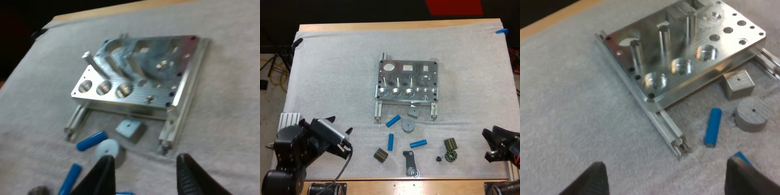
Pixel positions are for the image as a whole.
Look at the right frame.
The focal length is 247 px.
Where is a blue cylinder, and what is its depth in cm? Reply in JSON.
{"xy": [713, 126], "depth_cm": 39.2}
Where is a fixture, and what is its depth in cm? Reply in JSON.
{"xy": [682, 52], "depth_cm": 43.1}
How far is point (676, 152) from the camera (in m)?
0.385
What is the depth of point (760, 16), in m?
0.542
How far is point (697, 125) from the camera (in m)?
0.413
